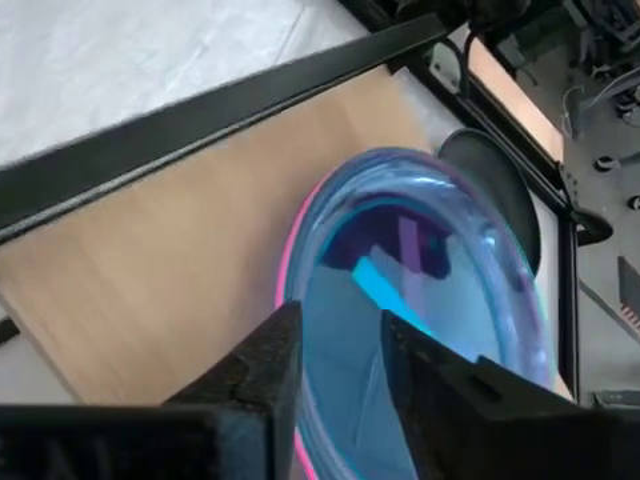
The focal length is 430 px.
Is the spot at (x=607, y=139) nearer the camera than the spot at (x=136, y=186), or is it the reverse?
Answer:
The spot at (x=136, y=186) is closer.
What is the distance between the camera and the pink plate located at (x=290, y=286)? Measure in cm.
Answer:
13.4 centimetres, roughly.
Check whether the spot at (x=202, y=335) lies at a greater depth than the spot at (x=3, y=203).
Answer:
yes
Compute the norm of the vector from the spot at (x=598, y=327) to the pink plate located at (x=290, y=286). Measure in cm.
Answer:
It comes to 298.8 centimetres.
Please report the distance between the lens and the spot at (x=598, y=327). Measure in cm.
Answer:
259.3 centimetres from the camera.
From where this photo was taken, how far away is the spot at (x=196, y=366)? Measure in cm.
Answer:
Estimated at 12.0 centimetres.
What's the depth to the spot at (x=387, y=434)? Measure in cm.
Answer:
Looks like 15.3 centimetres.
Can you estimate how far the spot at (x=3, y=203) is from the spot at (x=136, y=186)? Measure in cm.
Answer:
About 5.1 centimetres.
